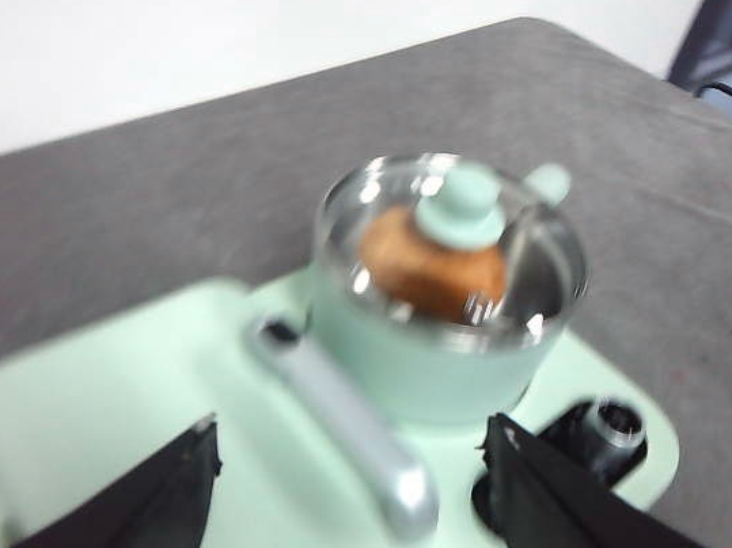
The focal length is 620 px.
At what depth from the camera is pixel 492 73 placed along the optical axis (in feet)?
2.747

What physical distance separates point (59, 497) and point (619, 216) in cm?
57.0

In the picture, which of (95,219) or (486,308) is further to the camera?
(95,219)

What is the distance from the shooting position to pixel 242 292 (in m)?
0.387

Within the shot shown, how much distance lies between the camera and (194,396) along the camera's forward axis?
32.6cm

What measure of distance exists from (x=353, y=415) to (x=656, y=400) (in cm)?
30.2

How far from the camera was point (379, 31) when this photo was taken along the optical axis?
813 mm

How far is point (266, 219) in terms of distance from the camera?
56.6cm

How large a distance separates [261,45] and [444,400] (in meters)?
0.514

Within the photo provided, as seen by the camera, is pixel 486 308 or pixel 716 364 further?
pixel 716 364

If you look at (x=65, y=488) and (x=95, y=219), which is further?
(x=95, y=219)

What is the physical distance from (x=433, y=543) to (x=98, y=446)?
0.551ft

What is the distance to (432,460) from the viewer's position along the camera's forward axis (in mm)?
348

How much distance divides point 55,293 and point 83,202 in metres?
0.111

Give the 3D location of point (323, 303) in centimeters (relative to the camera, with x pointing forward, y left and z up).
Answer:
(34.3, 2.3, -1.6)

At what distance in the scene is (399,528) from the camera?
0.900 feet

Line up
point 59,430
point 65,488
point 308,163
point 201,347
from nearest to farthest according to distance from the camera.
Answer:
point 65,488 < point 59,430 < point 201,347 < point 308,163

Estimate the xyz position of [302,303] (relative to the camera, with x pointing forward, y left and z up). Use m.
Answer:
(0.416, 0.043, -0.020)

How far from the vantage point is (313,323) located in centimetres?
36.6

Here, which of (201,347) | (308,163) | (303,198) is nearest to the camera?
(201,347)

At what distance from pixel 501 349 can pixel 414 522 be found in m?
0.095

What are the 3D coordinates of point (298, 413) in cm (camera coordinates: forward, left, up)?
(32.5, 3.6, -7.4)

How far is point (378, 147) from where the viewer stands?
0.677m
